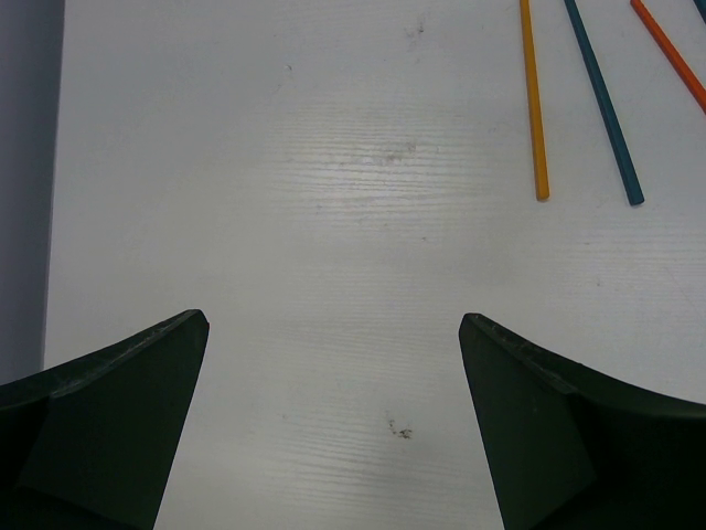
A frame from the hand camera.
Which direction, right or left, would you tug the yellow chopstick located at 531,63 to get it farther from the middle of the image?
Right.
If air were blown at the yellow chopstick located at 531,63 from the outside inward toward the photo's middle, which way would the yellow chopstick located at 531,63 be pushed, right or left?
Left.
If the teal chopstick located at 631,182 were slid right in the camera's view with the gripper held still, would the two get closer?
No.
